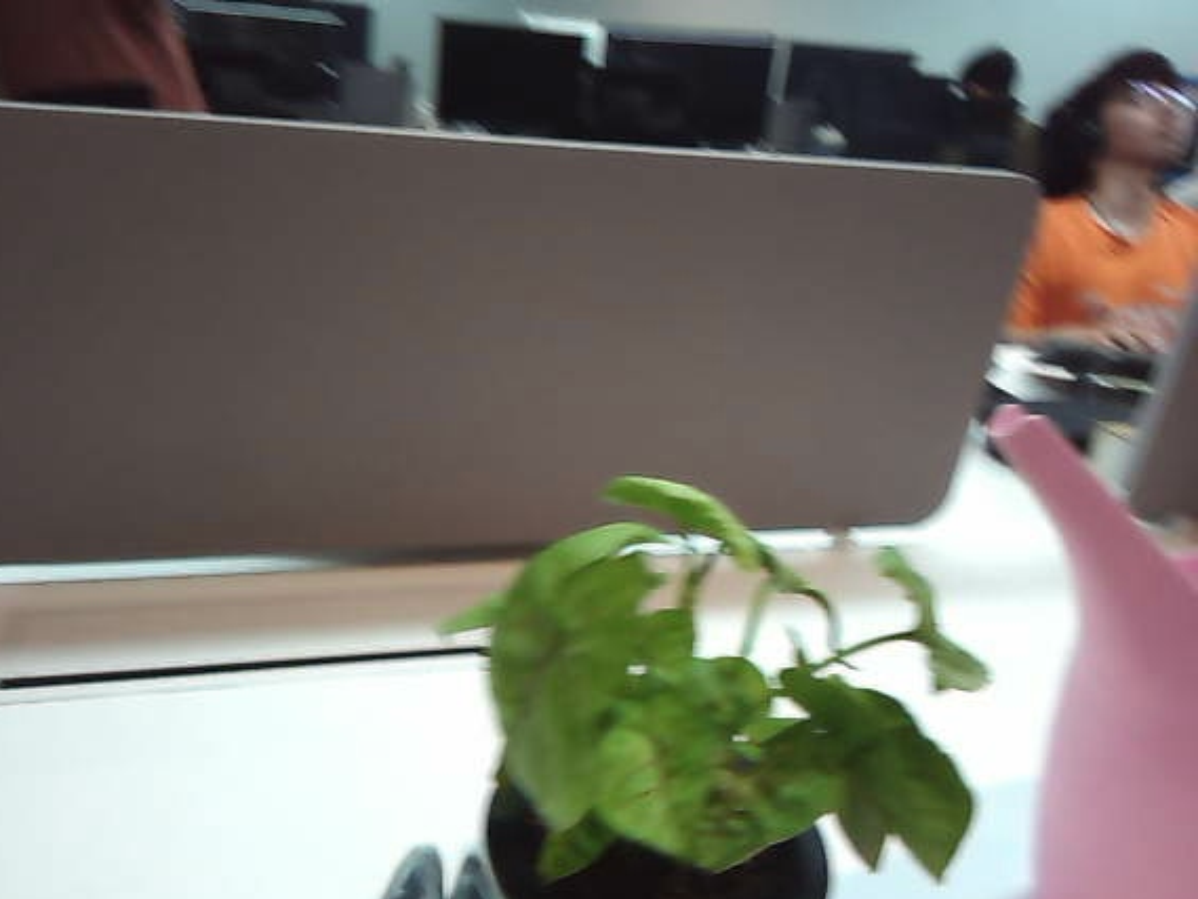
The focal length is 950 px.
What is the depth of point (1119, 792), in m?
0.44
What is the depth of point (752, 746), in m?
0.30
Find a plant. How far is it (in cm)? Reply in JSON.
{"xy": [704, 758], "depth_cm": 27.6}
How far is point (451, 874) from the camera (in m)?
0.51
